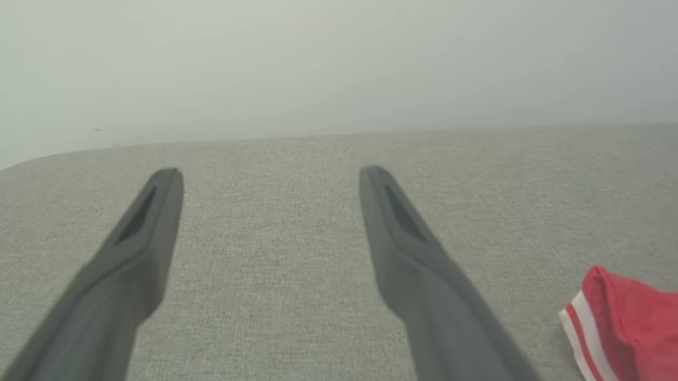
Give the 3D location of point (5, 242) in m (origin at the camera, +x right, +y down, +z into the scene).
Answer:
(-0.267, 0.043, 0.333)

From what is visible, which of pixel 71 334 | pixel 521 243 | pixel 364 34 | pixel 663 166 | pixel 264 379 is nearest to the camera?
pixel 71 334

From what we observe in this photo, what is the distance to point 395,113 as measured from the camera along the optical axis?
0.679 metres

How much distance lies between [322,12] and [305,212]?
1.153 feet

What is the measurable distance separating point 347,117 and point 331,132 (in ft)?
0.111

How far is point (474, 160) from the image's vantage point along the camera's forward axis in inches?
16.40

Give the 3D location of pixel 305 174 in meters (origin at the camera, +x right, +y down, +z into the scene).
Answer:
(-0.030, -0.015, 0.406)

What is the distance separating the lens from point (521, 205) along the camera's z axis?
1.159 feet

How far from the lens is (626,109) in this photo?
691mm

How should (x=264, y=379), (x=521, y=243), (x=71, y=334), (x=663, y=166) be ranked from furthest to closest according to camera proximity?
(x=663, y=166) > (x=521, y=243) > (x=264, y=379) > (x=71, y=334)

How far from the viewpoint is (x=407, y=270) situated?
82 millimetres

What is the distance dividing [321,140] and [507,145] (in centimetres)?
18.1

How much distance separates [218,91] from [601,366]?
570 millimetres

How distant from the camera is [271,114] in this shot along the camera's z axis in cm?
67.3

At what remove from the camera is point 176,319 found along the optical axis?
0.866 feet

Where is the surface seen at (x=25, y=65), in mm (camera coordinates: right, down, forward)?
(-479, -190, 616)

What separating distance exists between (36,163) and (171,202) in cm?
49.7

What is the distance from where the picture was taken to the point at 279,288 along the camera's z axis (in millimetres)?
284

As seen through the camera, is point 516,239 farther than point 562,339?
Yes

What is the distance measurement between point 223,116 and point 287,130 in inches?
4.02

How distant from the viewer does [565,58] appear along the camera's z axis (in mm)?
643

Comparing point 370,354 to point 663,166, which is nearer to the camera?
point 370,354

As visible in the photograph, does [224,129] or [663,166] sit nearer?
[663,166]
